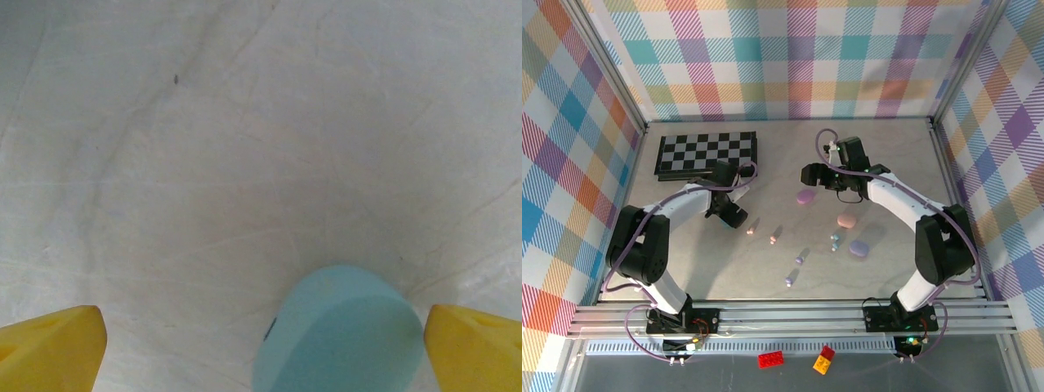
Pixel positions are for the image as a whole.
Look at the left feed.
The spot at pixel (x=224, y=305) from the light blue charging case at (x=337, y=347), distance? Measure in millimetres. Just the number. 53
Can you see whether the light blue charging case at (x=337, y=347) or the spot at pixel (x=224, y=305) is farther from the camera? spot at pixel (x=224, y=305)
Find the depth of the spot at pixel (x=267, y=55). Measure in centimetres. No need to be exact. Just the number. 11
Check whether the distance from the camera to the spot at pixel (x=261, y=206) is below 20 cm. Yep
